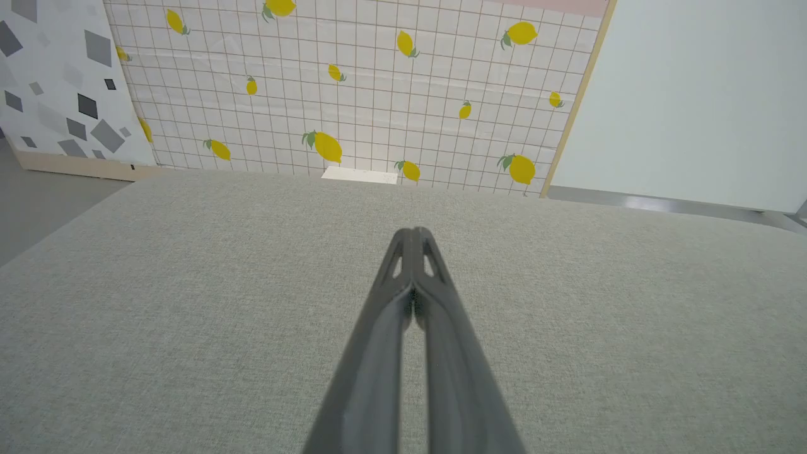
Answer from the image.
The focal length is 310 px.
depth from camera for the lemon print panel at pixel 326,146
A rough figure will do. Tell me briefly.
Approximately 36 inches.
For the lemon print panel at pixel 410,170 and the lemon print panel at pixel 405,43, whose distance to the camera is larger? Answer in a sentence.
I'd go with the lemon print panel at pixel 410,170.
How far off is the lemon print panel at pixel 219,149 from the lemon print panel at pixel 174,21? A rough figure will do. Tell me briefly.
approx 14 inches
